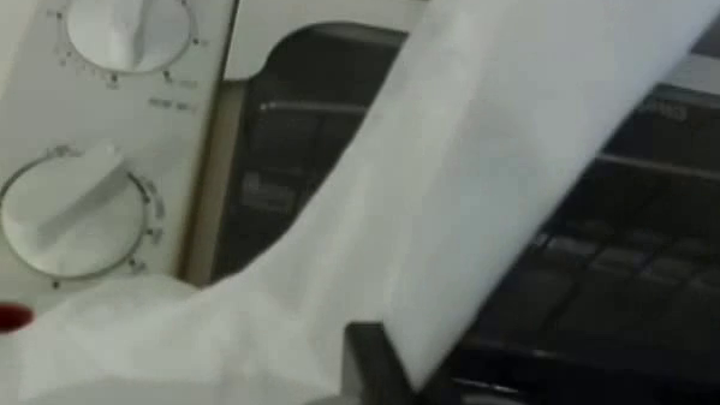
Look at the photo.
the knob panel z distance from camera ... 24.5 centimeters.
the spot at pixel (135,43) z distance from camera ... 26.9 centimeters.
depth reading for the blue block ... Blue block not visible.
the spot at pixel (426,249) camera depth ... 16.5 centimeters.
